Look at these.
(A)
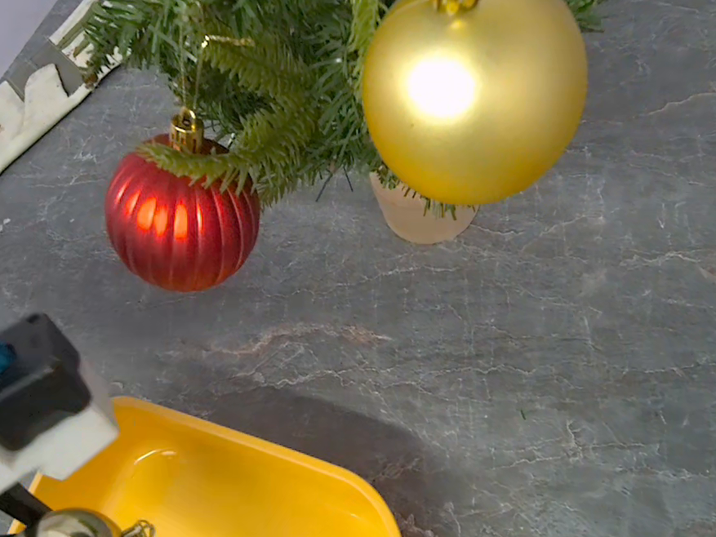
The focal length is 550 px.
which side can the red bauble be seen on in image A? left
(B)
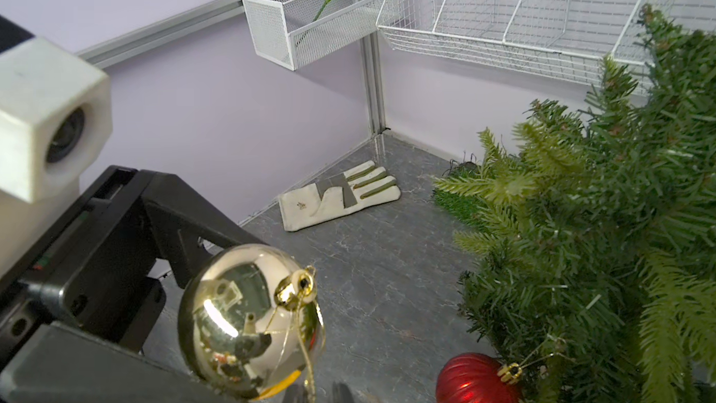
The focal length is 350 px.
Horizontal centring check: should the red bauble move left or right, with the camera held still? left
